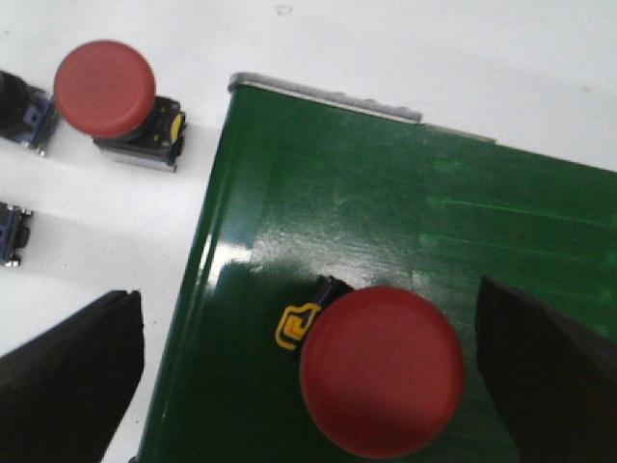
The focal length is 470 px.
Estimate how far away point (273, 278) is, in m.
0.184
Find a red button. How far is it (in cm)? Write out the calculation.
Pixel: (382, 370)
Opposite edges: (301, 372), (463, 372)
Size in the image = 463 − 301 = 162 px
True size ≈ 4.4 cm
Depth = focal length × true size / size in the image = 470 × 4.4 / 162 = 12.8 cm
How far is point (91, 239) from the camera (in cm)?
24.9
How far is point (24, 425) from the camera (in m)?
0.063
